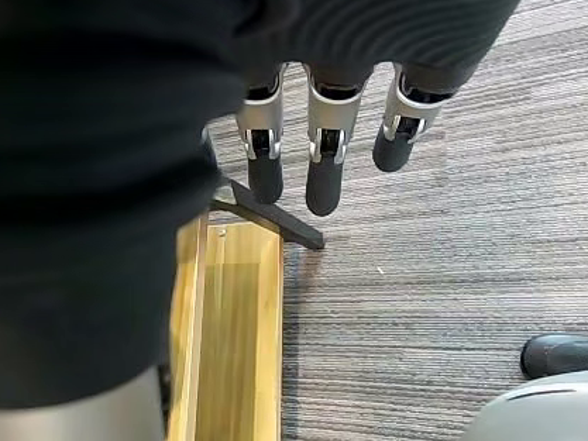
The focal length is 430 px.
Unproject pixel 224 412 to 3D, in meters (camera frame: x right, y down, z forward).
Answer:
(-0.085, 0.234, 0.527)

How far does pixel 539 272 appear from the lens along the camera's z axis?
1.698 feet

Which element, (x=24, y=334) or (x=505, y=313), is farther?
(x=505, y=313)

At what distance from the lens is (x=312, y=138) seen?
15.2 cm

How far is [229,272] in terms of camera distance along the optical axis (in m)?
0.566

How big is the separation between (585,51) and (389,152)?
54.7cm

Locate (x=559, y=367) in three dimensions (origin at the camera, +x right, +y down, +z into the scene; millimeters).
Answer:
(294, 163, 481)

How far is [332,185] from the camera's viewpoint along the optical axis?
173mm

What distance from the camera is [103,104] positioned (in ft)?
0.143

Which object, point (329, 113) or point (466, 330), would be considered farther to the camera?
point (466, 330)

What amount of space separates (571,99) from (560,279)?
229 millimetres

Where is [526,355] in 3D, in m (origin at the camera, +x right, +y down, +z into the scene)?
(0.269, 0.157, 0.501)

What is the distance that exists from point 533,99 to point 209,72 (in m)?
0.619

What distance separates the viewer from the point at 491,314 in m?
0.529

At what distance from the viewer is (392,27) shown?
6.7cm

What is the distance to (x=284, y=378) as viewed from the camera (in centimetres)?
62.2

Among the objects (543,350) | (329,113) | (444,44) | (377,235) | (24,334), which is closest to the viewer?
(24,334)

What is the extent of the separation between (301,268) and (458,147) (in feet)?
0.928

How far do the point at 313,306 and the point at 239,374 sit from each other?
0.147 m

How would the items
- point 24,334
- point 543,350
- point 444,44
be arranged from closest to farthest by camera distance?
point 24,334 → point 444,44 → point 543,350

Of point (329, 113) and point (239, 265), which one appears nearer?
point (329, 113)

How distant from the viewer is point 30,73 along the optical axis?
0.040 metres

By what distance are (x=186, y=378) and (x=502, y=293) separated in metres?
0.383
